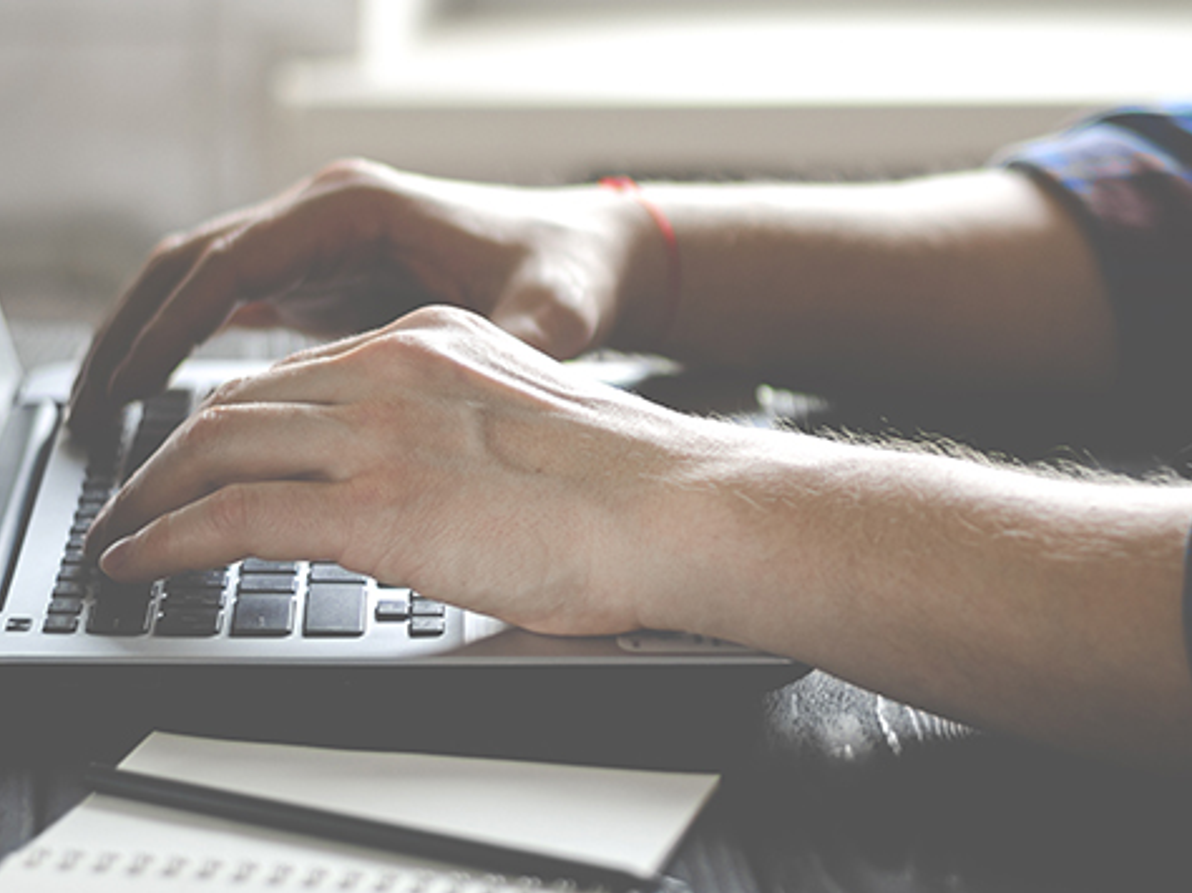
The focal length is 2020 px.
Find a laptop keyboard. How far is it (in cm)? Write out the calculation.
Pixel: (217, 587)
Endpoints: (71, 532), (443, 632)
Span in pixels = √((443 - 71)² + (632 - 532)²) = 385 px
Physical span ≈ 10.2 cm
Depth = focal length × physical span / span in pixels = 2020 × 10.2 / 385 = 53.5 cm
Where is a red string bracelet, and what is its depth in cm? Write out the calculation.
Pixel: (665, 242)
Endpoints: (629, 177), (672, 328)
Span in pixels = √((672 - 629)² + (328 - 177)²) = 157 px
Physical span ≈ 5.9 cm
Depth = focal length × physical span / span in pixels = 2020 × 5.9 / 157 = 75.9 cm
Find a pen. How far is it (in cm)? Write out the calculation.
Pixel: (363, 831)
Endpoints: (86, 776), (650, 886)
Span in pixels = √((650 - 86)² + (886 - 776)²) = 575 px
Physical span ≈ 13.2 cm
Depth = focal length × physical span / span in pixels = 2020 × 13.2 / 575 = 46.4 cm
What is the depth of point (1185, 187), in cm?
76.3
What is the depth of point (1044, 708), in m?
0.506
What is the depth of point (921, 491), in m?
0.526
